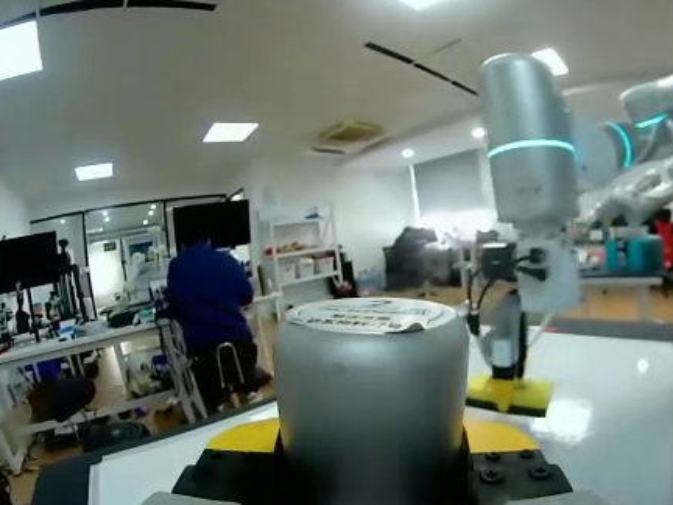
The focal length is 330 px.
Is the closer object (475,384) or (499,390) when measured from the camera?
(499,390)

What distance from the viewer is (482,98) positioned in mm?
313

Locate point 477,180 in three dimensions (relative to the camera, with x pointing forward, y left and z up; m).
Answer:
(5.061, -2.311, 1.250)

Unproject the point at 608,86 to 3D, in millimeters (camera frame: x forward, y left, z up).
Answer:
(2387, -2906, 1979)

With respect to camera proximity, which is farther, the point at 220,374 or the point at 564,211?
the point at 220,374

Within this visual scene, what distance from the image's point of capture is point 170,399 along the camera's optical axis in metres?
2.036

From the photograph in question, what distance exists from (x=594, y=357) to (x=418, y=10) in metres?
2.389

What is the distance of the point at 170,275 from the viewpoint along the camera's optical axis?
1.644 m

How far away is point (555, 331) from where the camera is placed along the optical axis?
0.627m

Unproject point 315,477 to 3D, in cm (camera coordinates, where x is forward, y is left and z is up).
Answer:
(6.8, 0.7, -5.5)

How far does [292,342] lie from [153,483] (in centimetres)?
42.0

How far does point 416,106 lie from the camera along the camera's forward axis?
375.1 centimetres

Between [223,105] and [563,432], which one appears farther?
[223,105]

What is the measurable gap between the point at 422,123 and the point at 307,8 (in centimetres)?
295.4

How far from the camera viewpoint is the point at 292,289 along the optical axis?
5137mm

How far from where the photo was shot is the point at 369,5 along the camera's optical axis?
5.980 feet

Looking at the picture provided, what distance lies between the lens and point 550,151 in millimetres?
263

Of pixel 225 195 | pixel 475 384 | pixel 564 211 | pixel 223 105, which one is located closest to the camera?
pixel 564 211

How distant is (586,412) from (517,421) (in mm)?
102

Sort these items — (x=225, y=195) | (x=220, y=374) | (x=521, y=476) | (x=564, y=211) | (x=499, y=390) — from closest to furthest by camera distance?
(x=521, y=476) → (x=564, y=211) → (x=499, y=390) → (x=220, y=374) → (x=225, y=195)

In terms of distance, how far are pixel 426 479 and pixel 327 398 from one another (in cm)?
3.3

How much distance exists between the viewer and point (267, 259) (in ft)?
16.262

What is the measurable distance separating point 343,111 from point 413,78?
1.029 metres
